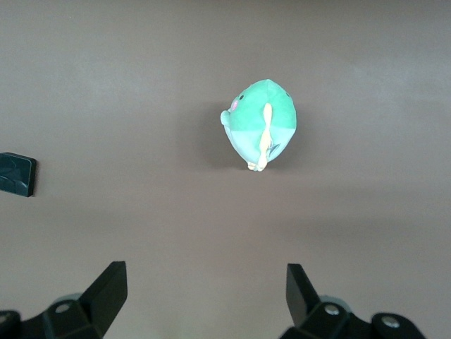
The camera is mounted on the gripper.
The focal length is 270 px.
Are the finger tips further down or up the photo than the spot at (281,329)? up
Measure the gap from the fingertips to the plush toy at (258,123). 26.2 centimeters
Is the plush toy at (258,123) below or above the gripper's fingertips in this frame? above
